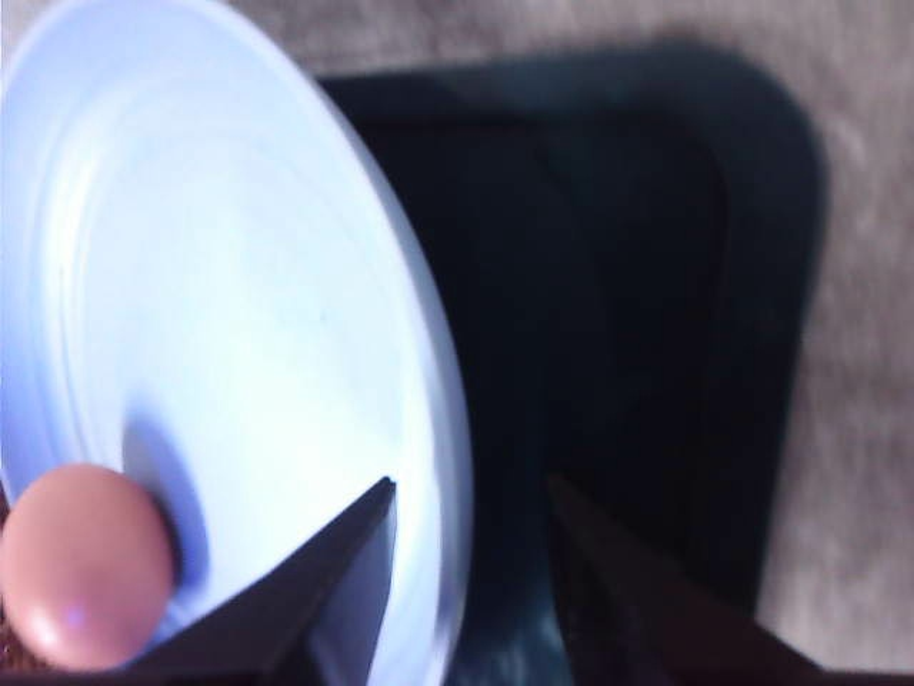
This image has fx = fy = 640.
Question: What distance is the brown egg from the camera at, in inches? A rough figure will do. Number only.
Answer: 7

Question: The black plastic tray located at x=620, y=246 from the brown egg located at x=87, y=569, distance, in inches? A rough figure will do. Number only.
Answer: 7

